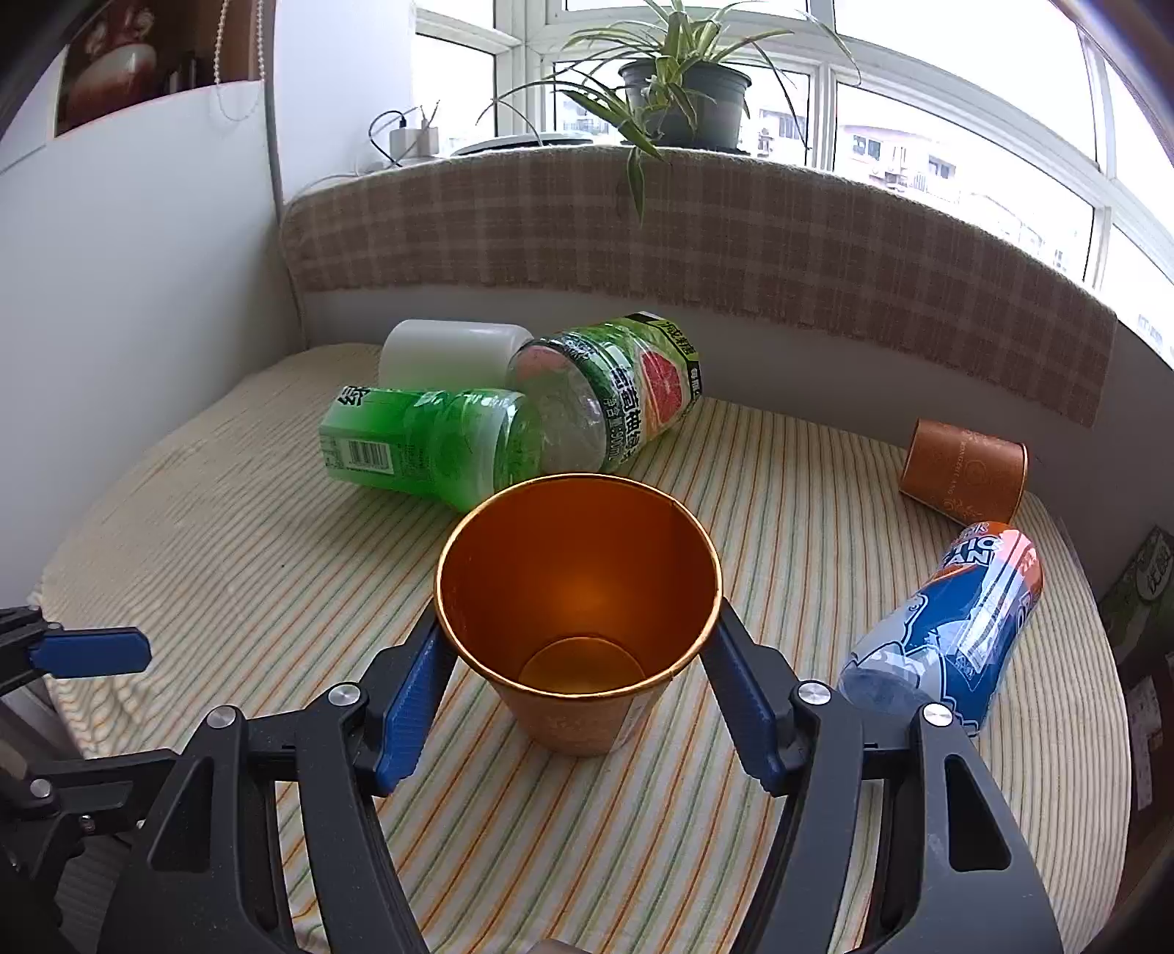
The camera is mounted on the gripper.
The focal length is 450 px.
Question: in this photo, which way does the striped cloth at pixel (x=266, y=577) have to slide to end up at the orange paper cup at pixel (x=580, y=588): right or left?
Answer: right

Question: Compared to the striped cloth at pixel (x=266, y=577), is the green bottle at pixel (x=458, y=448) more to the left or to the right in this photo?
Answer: right

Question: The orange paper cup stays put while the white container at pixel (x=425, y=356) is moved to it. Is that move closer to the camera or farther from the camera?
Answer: closer

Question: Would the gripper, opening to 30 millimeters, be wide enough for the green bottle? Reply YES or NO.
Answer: NO

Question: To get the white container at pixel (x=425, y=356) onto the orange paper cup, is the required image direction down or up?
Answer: down

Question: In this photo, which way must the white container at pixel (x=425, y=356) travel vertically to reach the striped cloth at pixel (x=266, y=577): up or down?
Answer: down

